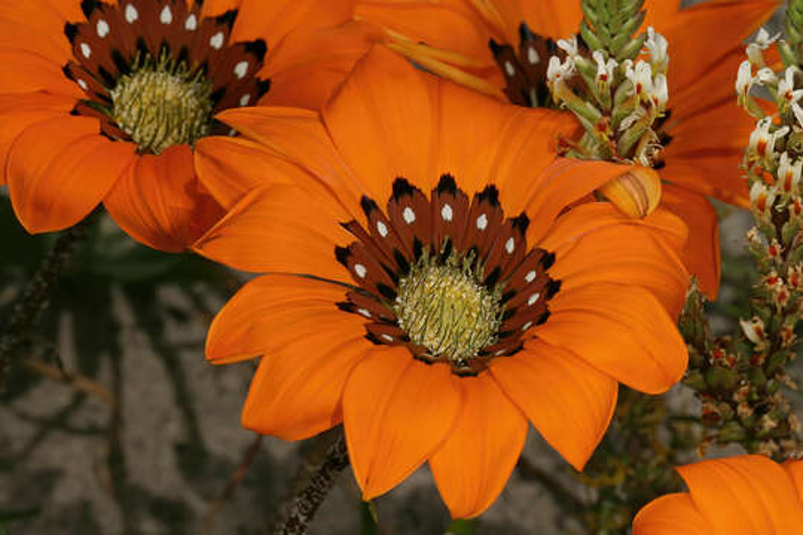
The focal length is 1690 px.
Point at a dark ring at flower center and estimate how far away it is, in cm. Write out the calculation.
Pixel: (448, 275)
Opposite edges: (344, 225), (546, 317)
Size in the image = sqrt((546 - 344)^2 + (317 - 225)^2) = 222 px
Real size ≈ 3.5 cm
Distance from the camera = focal length * real size / size in the image = 1690 * 3.5 / 222 = 26.6 cm
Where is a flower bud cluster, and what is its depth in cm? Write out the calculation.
Pixel: (614, 97)
Opposite edges: (576, 37), (649, 165)
Size in the image = sqrt((649 - 576)^2 + (165 - 37)^2) = 147 px
Real size ≈ 2.1 cm
Distance from the camera = focal length * real size / size in the image = 1690 * 2.1 / 147 = 24.1 cm
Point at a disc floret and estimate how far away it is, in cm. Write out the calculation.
Pixel: (449, 306)
Opposite edges: (412, 266), (485, 347)
Size in the image = sqrt((485 - 412)^2 + (347 - 266)^2) = 109 px
Real size ≈ 1.7 cm
Distance from the camera = focal length * real size / size in the image = 1690 * 1.7 / 109 = 26.4 cm
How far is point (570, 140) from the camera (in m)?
0.251
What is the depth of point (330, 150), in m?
0.248
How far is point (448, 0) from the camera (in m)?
0.281
